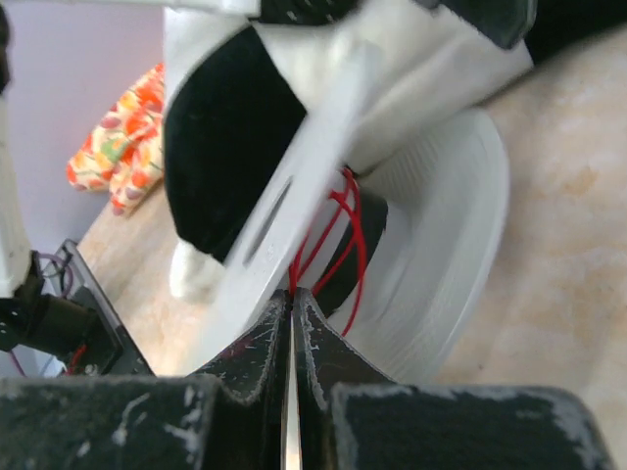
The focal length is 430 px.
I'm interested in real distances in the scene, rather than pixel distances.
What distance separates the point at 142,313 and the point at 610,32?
485 mm

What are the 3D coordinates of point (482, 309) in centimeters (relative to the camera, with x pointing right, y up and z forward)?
(9.6, -4.3, 24.1)

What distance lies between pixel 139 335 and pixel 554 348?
392 mm

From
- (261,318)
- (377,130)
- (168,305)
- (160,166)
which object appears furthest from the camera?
(160,166)

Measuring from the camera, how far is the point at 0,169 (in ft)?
1.091

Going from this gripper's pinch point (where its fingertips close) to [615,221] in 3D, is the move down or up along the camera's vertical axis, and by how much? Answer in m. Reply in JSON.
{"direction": "up", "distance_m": 0.028}

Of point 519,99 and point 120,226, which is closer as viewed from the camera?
point 519,99

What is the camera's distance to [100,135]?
65.9cm

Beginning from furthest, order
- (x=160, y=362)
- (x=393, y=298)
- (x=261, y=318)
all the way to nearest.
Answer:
1. (x=160, y=362)
2. (x=393, y=298)
3. (x=261, y=318)

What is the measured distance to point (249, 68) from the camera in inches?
11.99

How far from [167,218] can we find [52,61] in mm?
360

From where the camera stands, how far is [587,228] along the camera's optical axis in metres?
0.229

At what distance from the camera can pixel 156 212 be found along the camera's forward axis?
57.9 cm

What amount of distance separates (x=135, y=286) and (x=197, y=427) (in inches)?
20.71

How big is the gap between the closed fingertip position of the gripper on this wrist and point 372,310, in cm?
11.8

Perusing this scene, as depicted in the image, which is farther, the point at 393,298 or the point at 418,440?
the point at 393,298

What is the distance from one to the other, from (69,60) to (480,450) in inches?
32.38

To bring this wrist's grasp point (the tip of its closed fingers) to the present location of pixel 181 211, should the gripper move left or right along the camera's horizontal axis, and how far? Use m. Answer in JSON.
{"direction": "left", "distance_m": 0.103}

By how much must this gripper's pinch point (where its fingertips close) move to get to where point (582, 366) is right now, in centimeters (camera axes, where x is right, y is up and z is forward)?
(13.3, -4.0, 5.1)

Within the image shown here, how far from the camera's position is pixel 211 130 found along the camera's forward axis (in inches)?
12.92

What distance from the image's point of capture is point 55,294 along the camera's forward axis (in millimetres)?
635

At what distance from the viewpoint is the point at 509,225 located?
0.844ft

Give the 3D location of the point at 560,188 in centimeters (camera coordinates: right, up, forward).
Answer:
(14.5, 2.7, 25.0)

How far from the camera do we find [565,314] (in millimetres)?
215

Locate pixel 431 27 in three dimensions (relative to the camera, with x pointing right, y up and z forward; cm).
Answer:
(7.2, 12.6, 25.9)

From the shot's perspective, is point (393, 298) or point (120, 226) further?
point (120, 226)

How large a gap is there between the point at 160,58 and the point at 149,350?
562 mm
